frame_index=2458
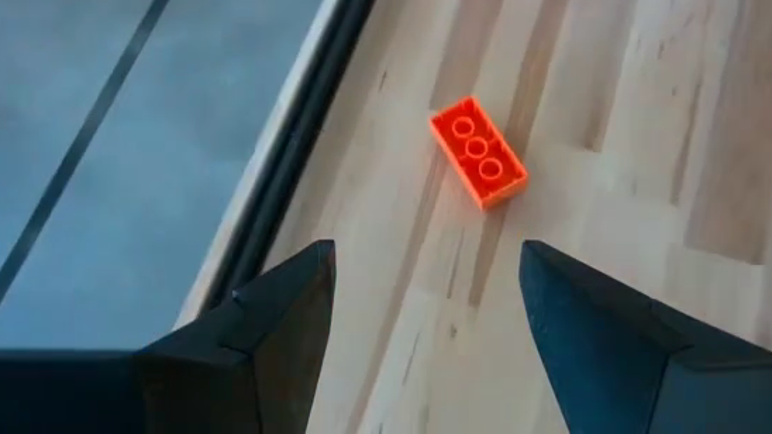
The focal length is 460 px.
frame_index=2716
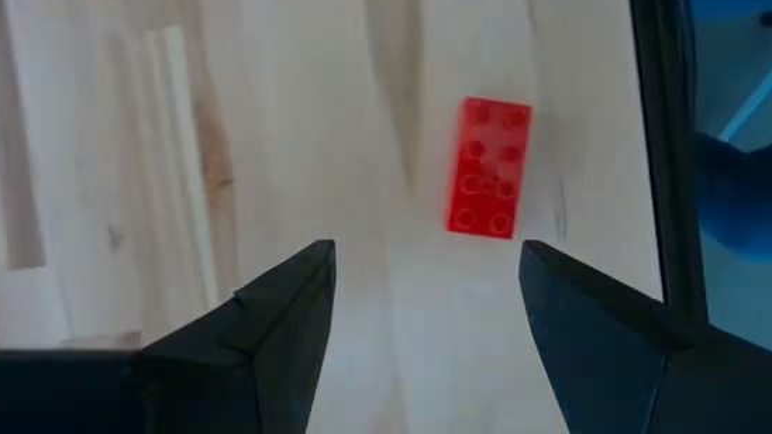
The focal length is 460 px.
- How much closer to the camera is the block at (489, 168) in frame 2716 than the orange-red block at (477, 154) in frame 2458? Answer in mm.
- 70 millimetres
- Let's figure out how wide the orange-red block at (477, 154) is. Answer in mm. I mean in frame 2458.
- around 35 millimetres
